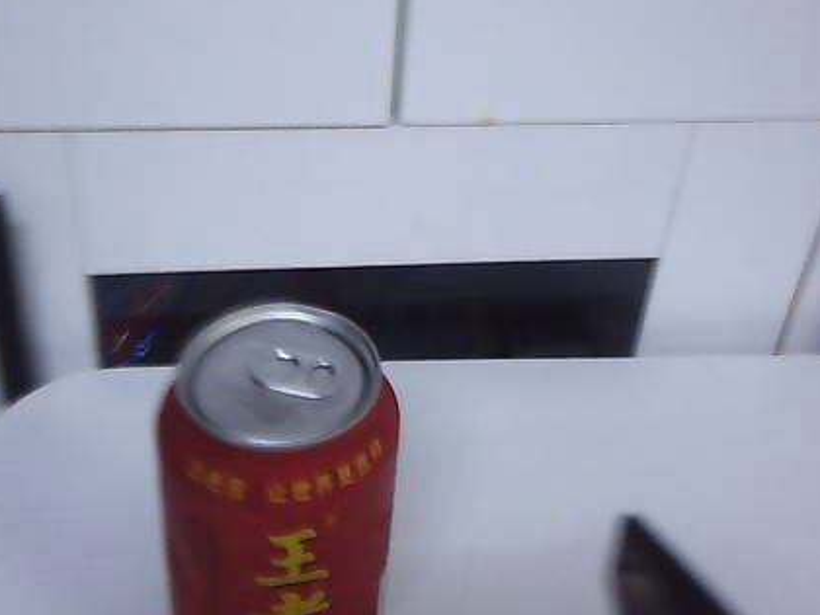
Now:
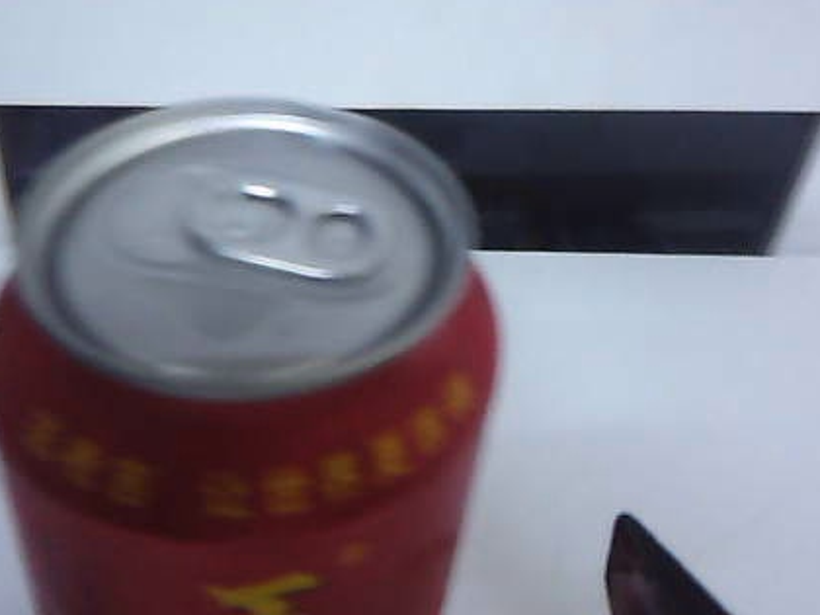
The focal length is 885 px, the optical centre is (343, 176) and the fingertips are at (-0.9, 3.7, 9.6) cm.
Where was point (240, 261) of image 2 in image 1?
[276, 390]
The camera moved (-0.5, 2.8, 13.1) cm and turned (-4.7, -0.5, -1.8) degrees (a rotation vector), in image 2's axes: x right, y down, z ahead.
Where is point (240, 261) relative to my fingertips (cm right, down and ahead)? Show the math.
Same point in image 1: (276, 390)
Lens distortion: small
Corrected for the turn = (276, 390) rotated by (4.7, 0.5, 1.8) degrees = (279, 312)
Shift in y = 312 - 261 = 51 px
Pixels from centre = 312 - 176 = 136 px
Depth = (focal length * move down - pixels from centre * move ahead) / shift = (885 * 2.8 - 136 * 13.1) / 51 = (2478 - 1781.6) / 51 = 696.4 / 51 = 13.7 cm
Right of the camera = (x - centre x) * depth / focal length = (240 - 343) * 13.7 / 885 = -1.6 cm
Down from the camera = (y - centre y) * depth / focal length = (261 - 176) * 13.7 / 885 = 1.3 cm
From the fingertips = (right, down, depth) - fingertips = (-1.6, 1.3, 13.7) - (-0.9, 3.7, 9.6) = (-0.7, -2.4, 4.1) cm
Is that point where the fingertips would close? no
